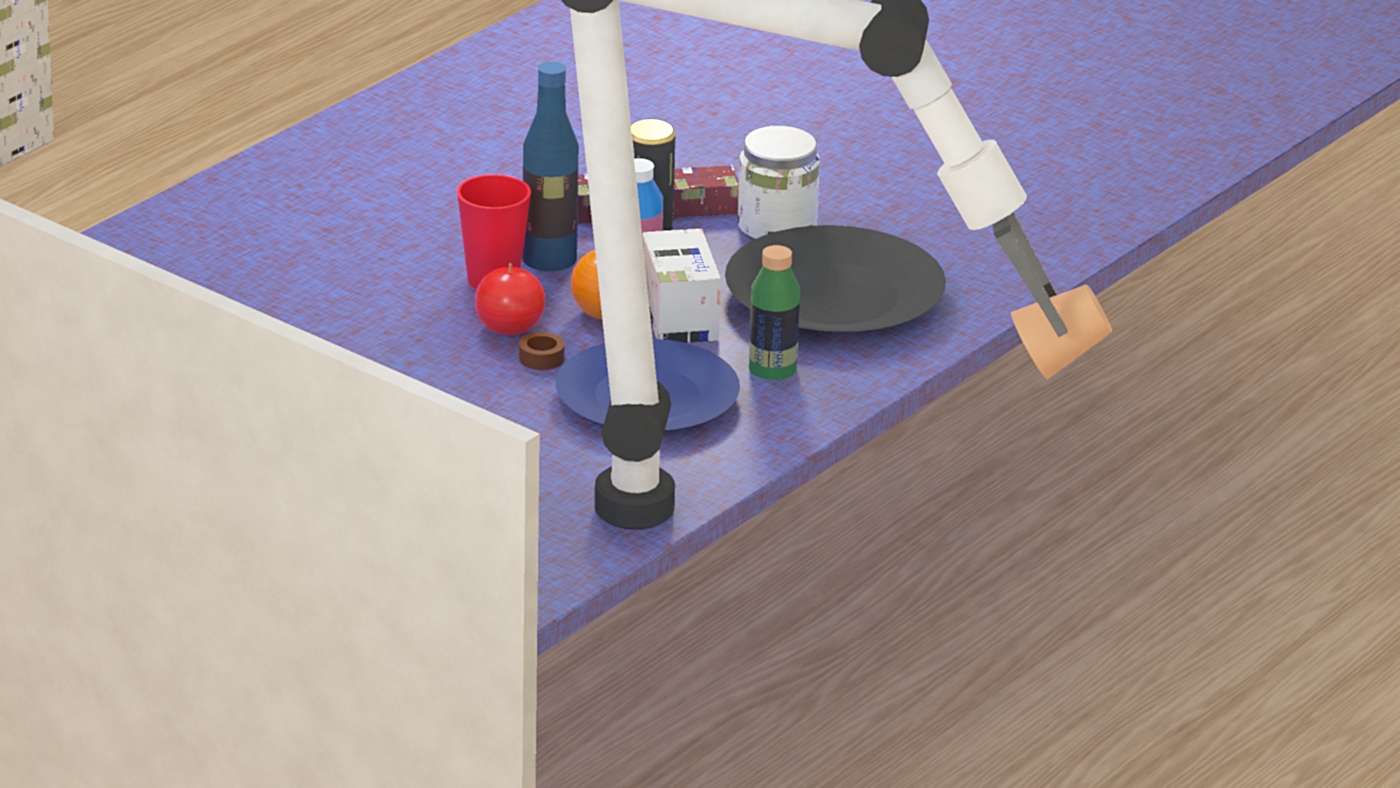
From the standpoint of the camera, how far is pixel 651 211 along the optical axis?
5.220 meters

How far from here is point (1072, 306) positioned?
465.8 centimetres

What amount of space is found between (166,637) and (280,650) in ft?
0.548

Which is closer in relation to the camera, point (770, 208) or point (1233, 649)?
point (770, 208)

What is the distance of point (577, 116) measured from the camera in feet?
18.358

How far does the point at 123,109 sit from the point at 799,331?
78.98 inches

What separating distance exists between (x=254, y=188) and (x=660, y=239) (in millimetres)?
516

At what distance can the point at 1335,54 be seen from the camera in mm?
5789

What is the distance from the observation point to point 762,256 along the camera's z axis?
528.4cm

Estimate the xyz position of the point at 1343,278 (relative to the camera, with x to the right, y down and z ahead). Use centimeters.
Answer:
(87.0, -15.6, 658.3)

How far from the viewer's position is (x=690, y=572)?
589.5cm

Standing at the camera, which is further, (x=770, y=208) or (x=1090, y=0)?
(x=1090, y=0)

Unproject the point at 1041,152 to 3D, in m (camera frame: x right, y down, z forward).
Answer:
(0.389, -0.275, 5.548)

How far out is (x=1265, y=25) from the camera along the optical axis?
19.201 feet

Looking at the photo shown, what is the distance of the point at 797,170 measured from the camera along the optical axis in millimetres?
5298

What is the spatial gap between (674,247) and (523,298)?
0.178 m

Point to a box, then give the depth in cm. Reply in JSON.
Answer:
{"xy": [682, 286], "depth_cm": 511.0}

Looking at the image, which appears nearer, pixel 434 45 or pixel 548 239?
pixel 548 239
